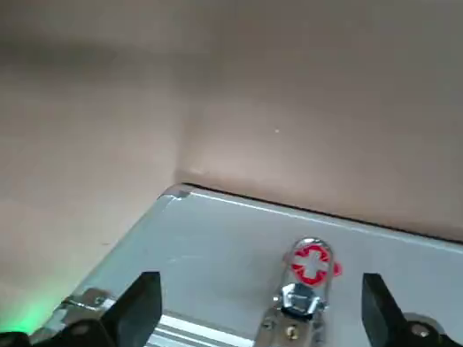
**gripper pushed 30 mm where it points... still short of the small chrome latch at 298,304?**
No

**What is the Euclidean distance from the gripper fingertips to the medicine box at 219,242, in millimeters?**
Approximately 71 mm

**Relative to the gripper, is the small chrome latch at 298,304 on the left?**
No

